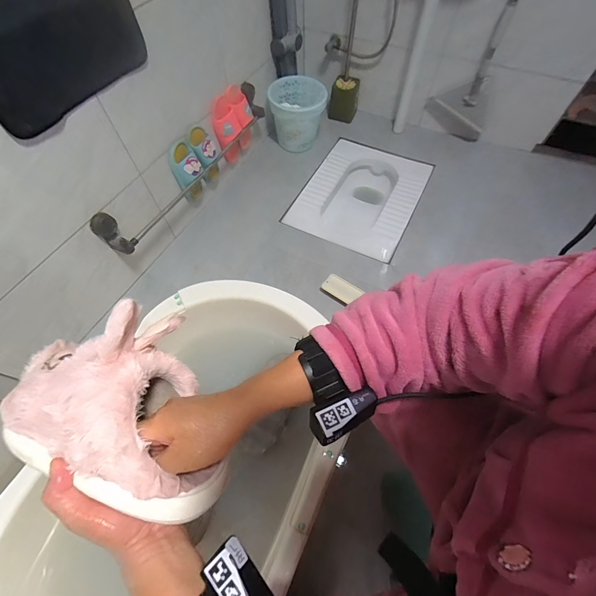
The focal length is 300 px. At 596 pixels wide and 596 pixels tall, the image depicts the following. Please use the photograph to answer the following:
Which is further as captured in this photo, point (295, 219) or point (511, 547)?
point (295, 219)

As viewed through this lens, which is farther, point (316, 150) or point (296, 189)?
point (316, 150)

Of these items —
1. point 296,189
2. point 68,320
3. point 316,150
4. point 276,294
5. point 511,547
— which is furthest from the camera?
point 316,150

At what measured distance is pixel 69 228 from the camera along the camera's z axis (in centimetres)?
74.7

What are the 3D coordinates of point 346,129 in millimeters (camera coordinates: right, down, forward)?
(228, -785, 1418)

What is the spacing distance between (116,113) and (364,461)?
3.322ft

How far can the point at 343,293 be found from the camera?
0.937m

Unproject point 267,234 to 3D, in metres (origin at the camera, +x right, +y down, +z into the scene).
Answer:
(-0.112, -0.236, 1.132)

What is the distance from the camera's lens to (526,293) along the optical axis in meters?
0.228

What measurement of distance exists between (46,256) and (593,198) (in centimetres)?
180.4

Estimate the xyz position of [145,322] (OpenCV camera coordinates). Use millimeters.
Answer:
(-351, 57, 700)

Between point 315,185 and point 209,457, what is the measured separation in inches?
45.72

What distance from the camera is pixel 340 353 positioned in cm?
30.2

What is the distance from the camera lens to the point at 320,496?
0.544m

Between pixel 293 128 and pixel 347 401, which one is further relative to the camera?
pixel 293 128

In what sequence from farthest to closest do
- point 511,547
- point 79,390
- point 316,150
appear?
point 316,150 > point 79,390 > point 511,547

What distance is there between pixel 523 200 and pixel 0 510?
1669 millimetres

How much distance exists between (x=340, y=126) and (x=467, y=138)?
0.555 metres

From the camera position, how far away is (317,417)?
28.5 cm

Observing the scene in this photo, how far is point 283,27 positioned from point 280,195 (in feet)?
2.023

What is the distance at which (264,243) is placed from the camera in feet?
3.666

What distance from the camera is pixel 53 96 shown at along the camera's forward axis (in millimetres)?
610

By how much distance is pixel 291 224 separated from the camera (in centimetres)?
112.8
